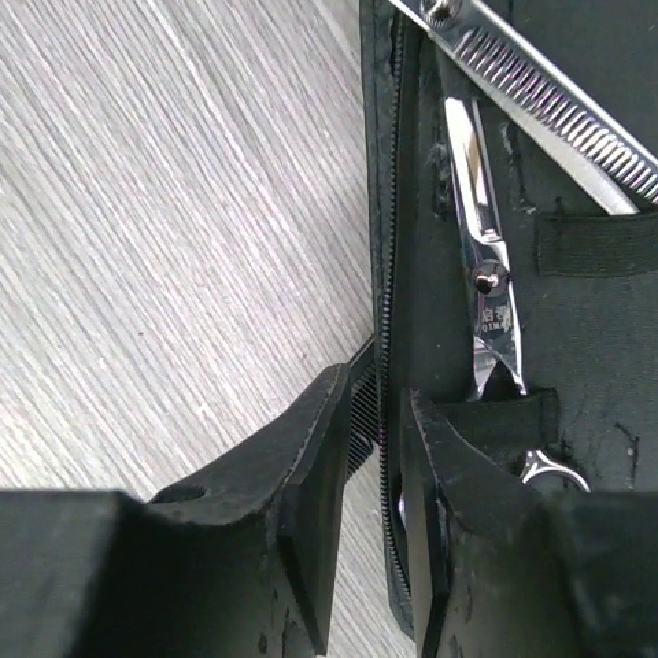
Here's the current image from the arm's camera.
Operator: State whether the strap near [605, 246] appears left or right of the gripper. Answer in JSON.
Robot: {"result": "right"}
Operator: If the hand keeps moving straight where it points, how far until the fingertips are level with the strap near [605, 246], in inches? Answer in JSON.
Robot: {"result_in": 1.1}
